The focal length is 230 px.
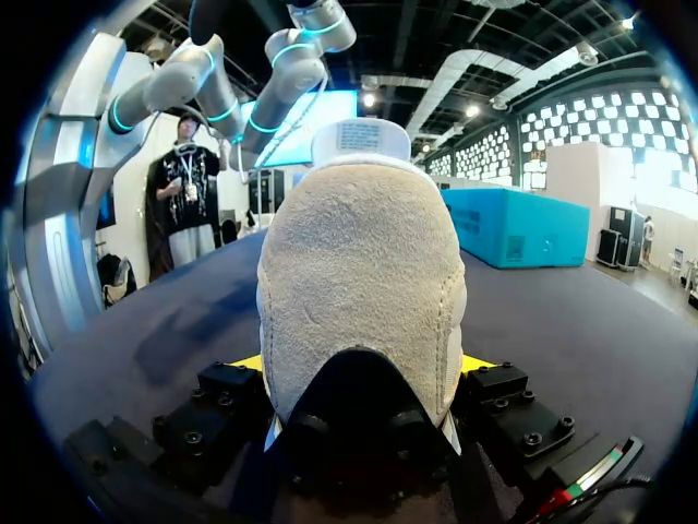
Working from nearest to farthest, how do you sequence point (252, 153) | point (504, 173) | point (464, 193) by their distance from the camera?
point (464, 193), point (252, 153), point (504, 173)

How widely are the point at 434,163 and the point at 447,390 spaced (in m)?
7.545

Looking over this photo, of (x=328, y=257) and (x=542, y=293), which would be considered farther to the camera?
(x=542, y=293)

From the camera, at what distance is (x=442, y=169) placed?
638.8 cm

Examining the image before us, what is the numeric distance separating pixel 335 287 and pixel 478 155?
735.9 cm

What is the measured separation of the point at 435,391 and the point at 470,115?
21.574 ft

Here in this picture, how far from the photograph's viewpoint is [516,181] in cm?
469.2

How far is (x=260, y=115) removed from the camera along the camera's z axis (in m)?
0.432

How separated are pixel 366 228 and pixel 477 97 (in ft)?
21.570

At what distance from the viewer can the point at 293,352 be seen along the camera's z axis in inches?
2.46

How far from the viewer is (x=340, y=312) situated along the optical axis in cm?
6.3

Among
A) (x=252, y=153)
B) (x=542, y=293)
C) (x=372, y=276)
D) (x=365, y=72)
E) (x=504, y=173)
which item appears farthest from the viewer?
(x=504, y=173)

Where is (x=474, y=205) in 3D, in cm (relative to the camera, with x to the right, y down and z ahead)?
(23.1, -13.0, 42.7)

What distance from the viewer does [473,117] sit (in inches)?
185.55

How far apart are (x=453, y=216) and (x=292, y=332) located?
56.3cm

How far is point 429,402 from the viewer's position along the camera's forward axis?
63 mm

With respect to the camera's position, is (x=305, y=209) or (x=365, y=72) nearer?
(x=305, y=209)

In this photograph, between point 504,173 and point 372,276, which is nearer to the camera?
point 372,276

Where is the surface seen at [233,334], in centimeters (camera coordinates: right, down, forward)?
(-12.0, 6.1, 18.0)

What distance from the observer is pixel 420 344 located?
6.4 centimetres

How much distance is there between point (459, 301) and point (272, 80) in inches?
21.85

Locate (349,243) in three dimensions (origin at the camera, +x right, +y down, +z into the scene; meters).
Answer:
(-0.004, -0.007, 0.065)

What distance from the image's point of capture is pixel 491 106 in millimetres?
4062
